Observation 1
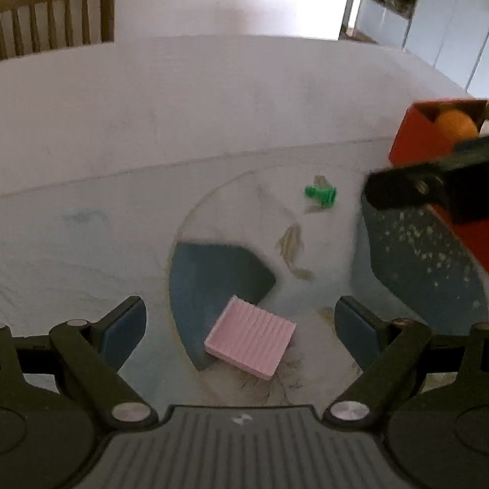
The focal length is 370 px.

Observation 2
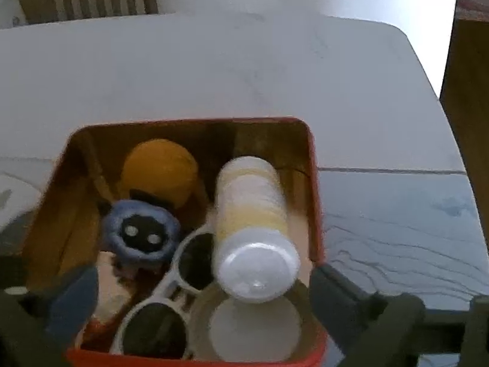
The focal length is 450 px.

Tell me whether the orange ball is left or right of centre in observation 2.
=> left
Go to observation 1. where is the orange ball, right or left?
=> right
